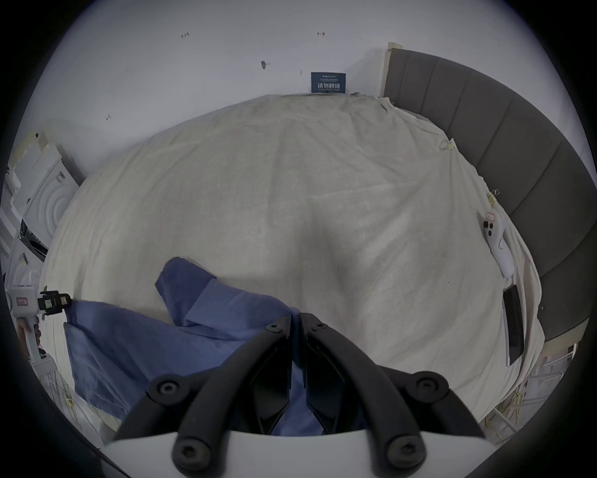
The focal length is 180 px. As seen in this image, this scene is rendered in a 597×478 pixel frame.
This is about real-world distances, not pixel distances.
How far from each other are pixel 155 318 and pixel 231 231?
177mm

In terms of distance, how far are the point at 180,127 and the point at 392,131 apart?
814mm

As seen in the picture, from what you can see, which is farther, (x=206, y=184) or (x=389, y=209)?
(x=206, y=184)

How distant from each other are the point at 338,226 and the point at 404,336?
16.9 cm

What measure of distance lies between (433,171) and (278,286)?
38.3cm

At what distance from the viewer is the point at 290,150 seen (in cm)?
34.1

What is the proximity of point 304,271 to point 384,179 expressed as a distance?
21.8cm

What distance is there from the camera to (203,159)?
0.36 metres

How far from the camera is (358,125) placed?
399mm

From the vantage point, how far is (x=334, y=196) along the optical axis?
0.877 feet

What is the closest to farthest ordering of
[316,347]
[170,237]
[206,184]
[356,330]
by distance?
[316,347] → [356,330] → [170,237] → [206,184]

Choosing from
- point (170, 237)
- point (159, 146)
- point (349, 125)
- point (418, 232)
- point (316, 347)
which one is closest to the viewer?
point (316, 347)

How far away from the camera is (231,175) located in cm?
31.2

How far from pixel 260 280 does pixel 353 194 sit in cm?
19.1

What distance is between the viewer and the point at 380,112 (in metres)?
0.46

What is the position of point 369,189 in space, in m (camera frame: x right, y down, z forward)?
(0.117, -0.082, 0.270)

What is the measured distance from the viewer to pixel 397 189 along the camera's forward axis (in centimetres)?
26.8

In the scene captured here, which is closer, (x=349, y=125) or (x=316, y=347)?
(x=316, y=347)

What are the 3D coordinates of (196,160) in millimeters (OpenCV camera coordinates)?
(-253, -197, 363)

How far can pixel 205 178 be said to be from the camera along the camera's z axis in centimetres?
31.8

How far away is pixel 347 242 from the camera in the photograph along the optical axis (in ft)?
0.75

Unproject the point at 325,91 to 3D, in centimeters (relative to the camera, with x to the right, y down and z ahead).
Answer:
(13.4, -74.7, 68.3)

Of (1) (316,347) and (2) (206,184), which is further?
(2) (206,184)
